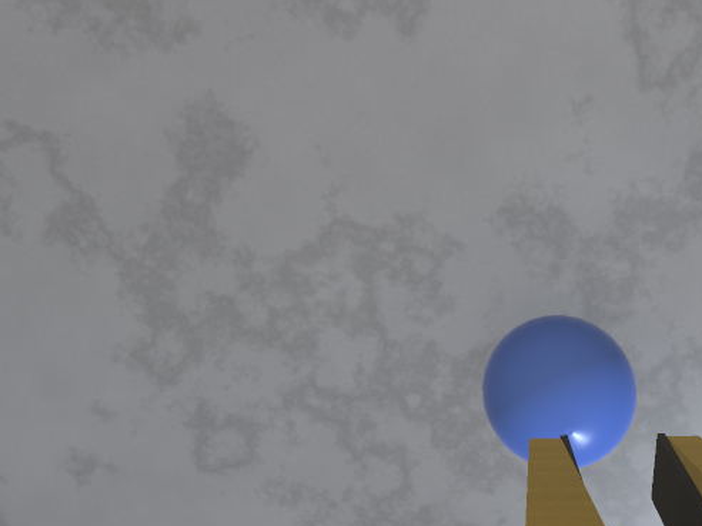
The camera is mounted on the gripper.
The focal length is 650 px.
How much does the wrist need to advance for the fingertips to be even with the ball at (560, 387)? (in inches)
2.2 inches
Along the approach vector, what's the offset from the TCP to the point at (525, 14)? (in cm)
9.6 centimeters
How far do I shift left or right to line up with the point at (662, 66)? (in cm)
right by 3.3 centimeters
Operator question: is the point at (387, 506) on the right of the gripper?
no
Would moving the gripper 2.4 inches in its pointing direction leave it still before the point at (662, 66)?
yes
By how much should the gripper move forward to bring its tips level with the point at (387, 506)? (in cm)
9.6 centimeters
